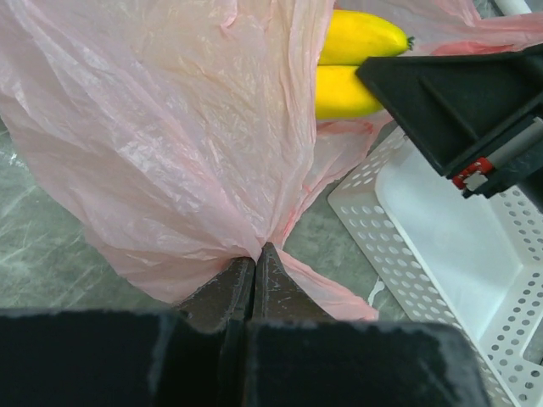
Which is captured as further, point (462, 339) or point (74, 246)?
point (74, 246)

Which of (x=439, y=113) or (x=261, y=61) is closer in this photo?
(x=261, y=61)

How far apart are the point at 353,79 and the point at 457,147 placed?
71mm

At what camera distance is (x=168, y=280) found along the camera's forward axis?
0.457ft

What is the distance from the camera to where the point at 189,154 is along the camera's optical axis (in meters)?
0.134

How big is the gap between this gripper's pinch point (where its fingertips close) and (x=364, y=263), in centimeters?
23.9

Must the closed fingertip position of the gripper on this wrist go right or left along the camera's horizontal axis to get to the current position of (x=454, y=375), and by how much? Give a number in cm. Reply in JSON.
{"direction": "right", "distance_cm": 2.0}

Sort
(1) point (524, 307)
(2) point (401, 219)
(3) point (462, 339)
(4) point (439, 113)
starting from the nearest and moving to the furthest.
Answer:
1. (3) point (462, 339)
2. (4) point (439, 113)
3. (2) point (401, 219)
4. (1) point (524, 307)

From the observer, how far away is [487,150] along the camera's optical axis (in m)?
0.179

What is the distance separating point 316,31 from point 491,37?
149mm

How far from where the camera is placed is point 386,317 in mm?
372

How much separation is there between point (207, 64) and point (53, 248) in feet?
0.590

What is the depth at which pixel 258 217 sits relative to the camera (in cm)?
13.7

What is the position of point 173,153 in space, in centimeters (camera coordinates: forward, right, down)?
(13.2, -3.5, -1.8)

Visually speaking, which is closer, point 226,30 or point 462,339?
point 462,339

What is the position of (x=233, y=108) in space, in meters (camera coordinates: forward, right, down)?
(0.147, -0.015, -0.038)

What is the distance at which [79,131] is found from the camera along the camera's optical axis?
0.429ft

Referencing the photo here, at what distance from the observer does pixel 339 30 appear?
0.211 metres

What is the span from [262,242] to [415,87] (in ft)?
0.427

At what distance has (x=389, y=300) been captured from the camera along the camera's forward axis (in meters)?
0.374

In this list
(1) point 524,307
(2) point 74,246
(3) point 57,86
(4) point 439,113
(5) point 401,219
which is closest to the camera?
(3) point 57,86

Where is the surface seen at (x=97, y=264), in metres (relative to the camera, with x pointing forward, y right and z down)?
(0.260, -0.124, 0.043)

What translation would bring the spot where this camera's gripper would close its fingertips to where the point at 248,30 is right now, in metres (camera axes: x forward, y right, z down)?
(0.006, -0.005, -0.092)

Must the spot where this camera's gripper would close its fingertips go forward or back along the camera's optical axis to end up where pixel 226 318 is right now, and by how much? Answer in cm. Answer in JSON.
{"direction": "back", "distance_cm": 7.5}

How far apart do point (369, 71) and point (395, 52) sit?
0.068 ft

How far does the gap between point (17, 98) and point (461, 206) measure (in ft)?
1.436

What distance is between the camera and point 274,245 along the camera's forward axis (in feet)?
0.454
